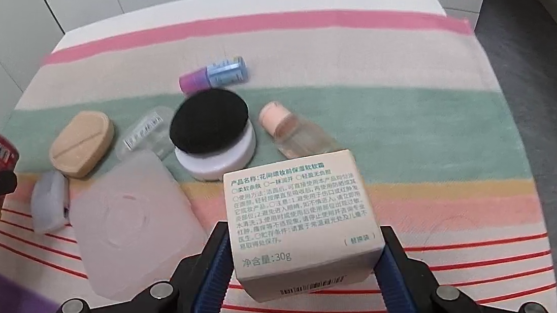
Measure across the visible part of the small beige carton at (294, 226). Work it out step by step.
Physical span ≈ 4.9 cm
Edges: (231, 240), (372, 211)
Apparent span = √((372 - 231)² + (240 - 211)²) = 144 px
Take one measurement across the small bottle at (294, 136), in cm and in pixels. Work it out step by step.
Physical span ≈ 2.8 cm
Edges: (282, 152), (309, 120)
Apparent span = √((309 - 282)² + (152 - 120)²) = 42 px
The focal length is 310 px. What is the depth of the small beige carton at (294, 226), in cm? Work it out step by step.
Distance from the camera = focal length × physical span / apparent span = 310 × 4.9 / 144 = 10.5 cm
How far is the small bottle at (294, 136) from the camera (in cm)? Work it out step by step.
Distance from the camera = focal length × physical span / apparent span = 310 × 2.8 / 42 = 20.7 cm
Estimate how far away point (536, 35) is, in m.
0.962
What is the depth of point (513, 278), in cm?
15.1
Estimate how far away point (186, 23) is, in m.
0.319
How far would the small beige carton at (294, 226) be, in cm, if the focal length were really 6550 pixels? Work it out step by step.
Distance from the camera = focal length × physical span / apparent span = 6550 × 4.9 / 144 = 222.9 cm
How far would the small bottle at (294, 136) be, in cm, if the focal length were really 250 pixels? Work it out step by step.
Distance from the camera = focal length × physical span / apparent span = 250 × 2.8 / 42 = 16.7 cm
